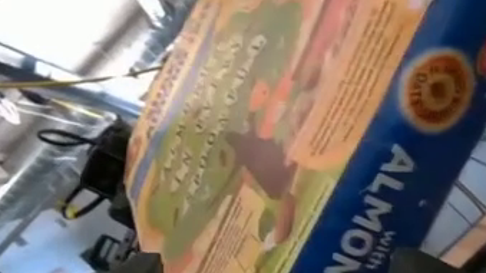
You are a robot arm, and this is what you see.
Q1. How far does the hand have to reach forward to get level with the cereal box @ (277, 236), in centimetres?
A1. 2.7 cm.

